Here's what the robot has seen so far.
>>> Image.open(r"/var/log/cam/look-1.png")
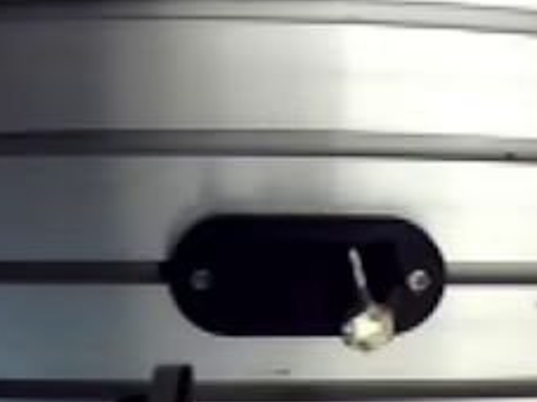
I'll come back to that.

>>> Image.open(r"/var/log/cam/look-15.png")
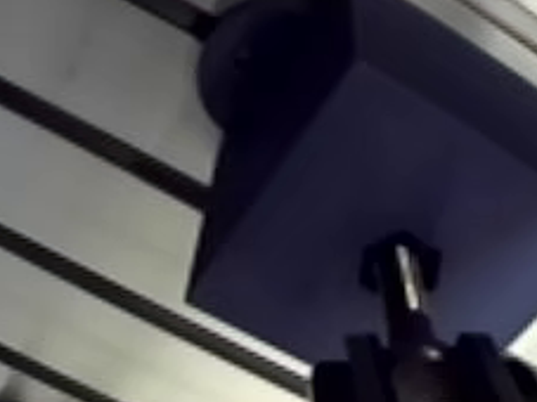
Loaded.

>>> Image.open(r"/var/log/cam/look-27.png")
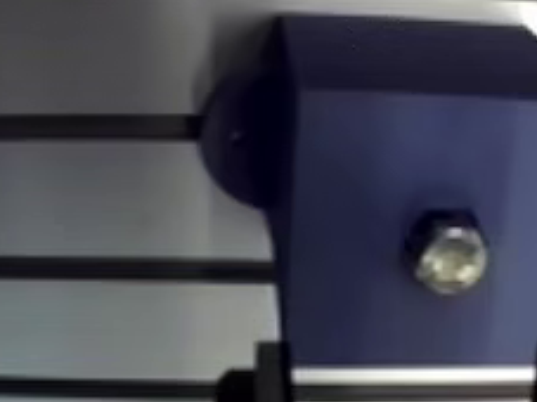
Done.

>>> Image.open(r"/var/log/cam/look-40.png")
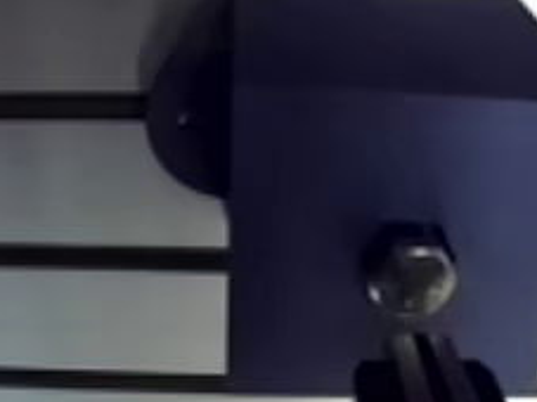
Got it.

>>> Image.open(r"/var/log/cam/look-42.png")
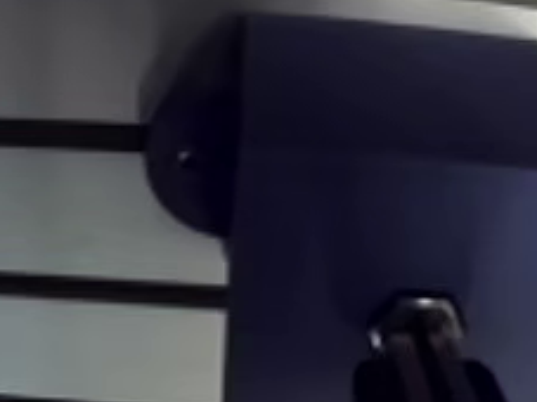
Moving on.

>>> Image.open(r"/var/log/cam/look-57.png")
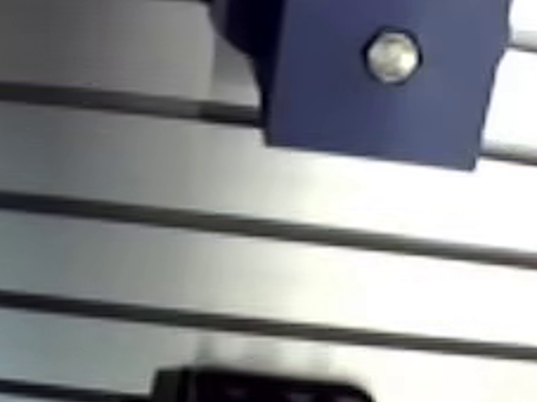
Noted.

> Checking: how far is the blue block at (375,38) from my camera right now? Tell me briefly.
I'd say 11.4 in.
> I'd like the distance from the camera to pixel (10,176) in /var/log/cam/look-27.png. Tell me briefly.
11.0 in or so.
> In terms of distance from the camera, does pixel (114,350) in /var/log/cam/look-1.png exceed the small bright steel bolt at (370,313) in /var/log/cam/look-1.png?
yes
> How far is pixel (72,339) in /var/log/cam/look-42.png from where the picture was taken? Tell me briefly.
Around 10.6 in.
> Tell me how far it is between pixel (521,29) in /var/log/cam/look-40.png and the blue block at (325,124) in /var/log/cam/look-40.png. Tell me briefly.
Roughly 2.5 in in a straight line.
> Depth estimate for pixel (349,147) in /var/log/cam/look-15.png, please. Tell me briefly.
Depth: 7.5 in.
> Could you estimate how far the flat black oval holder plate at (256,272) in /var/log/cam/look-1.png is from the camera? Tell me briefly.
Depth: 13.2 in.
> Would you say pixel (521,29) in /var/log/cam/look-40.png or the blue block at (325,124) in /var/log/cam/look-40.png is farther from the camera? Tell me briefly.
pixel (521,29) in /var/log/cam/look-40.png
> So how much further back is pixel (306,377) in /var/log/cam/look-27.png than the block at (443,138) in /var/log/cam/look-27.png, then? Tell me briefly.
Estimated 4.6 in.
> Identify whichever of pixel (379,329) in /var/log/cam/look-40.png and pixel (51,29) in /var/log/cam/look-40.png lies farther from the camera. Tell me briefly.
Pixel (51,29) in /var/log/cam/look-40.png is further away.
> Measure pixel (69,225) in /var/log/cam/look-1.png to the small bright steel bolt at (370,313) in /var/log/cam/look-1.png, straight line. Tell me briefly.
Looks like 4.7 in.
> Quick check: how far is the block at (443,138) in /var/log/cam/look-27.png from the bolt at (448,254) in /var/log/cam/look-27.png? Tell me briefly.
Just about 1.1 in.
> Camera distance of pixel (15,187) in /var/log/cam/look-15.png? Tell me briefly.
Roughly 11.3 in.
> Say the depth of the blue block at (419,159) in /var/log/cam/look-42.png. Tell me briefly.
I'd say 6.3 in.
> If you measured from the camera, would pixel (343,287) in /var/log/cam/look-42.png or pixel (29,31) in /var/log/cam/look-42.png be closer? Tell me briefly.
Looks like pixel (343,287) in /var/log/cam/look-42.png.
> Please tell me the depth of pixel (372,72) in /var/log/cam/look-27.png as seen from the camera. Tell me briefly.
About 8.4 in.
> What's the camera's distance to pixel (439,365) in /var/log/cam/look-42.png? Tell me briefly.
Depth: 6.3 in.
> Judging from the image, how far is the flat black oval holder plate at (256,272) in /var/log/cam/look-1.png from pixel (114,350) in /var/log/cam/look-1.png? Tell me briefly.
approx 2.6 in
